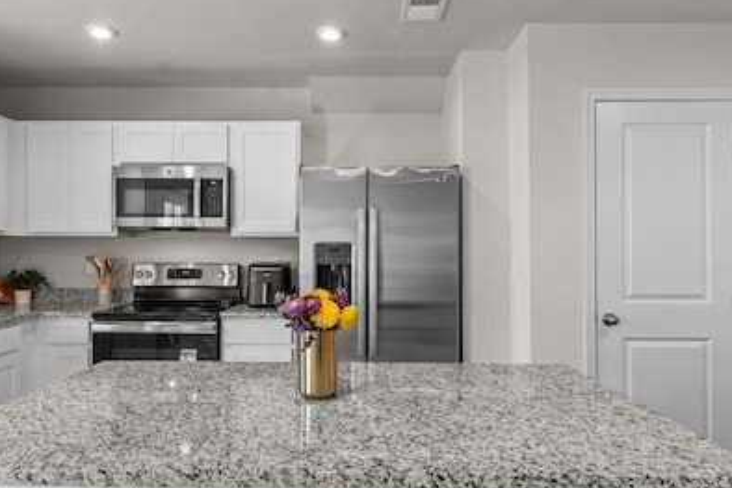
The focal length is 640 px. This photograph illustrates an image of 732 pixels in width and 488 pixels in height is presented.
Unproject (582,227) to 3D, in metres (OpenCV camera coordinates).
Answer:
(1.13, -0.09, 3.35)

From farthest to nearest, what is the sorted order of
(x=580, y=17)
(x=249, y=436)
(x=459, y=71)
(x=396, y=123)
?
(x=396, y=123) > (x=459, y=71) > (x=580, y=17) > (x=249, y=436)

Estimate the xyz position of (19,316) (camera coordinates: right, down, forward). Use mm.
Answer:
(-1996, 418, 3609)

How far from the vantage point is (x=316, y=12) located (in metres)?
3.15

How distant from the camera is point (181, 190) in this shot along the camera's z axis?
162 inches

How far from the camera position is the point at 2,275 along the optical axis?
444cm

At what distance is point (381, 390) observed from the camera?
5.61ft

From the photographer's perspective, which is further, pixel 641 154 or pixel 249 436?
pixel 641 154

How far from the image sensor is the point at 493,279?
12.4 ft

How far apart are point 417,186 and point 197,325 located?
5.05 ft

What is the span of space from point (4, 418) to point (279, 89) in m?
3.53

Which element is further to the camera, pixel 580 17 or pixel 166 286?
pixel 166 286

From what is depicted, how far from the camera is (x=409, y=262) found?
12.1 ft

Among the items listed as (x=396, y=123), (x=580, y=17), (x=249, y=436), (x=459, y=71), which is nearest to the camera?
(x=249, y=436)

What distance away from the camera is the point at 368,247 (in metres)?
3.70

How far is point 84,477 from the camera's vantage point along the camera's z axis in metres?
1.08

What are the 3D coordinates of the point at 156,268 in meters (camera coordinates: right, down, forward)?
(-1.45, 0.17, 4.36)

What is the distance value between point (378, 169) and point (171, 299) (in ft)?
5.79

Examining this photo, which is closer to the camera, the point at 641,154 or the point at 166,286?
the point at 641,154

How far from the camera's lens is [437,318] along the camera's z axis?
3.67 m

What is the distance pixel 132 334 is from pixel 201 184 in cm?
104

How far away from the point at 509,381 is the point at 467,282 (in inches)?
77.8

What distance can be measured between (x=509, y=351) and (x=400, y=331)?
0.65 metres
